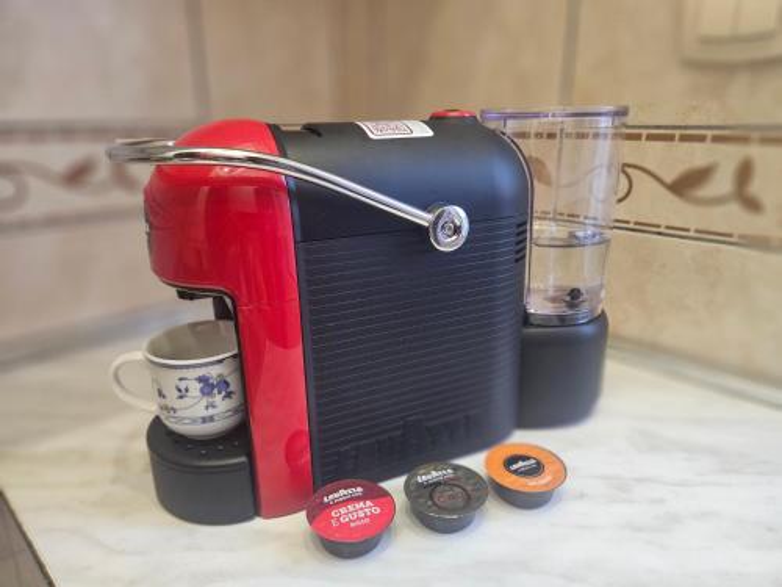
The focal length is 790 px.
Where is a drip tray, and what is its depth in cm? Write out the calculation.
Position in the image: (202, 475)
Opposite edges: (147, 442), (255, 506)
Size in pixels = sqrt((255 - 147)^2 + (506 - 442)^2) = 126 px
Actual size: about 7.0 cm
Distance = focal length * actual size / size in pixels = 790 * 7.0 / 126 = 43.9 cm
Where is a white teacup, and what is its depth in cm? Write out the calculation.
Position in the image: (190, 378)
Opposite edges: (111, 363), (243, 392)
Size in pixels = sqrt((243 - 111)^2 + (392 - 363)^2) = 135 px
Actual size: about 7.5 cm
Distance = focal length * actual size / size in pixels = 790 * 7.5 / 135 = 43.9 cm
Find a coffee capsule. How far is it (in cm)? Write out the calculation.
Position in the image: (351, 517)
Opposite edges: (310, 526), (394, 504)
Size in pixels = sqrt((394 - 310)^2 + (526 - 504)^2) = 87 px
Actual size: about 4.7 cm
Distance = focal length * actual size / size in pixels = 790 * 4.7 / 87 = 42.7 cm
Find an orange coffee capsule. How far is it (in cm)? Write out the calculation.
Position in the image: (524, 473)
Opposite edges: (487, 465), (562, 482)
Size in pixels = sqrt((562 - 487)^2 + (482 - 465)^2) = 77 px
Actual size: about 4.5 cm
Distance = focal length * actual size / size in pixels = 790 * 4.5 / 77 = 46.2 cm
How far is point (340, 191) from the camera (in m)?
0.407
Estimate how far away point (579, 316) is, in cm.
52.2
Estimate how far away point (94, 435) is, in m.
0.532
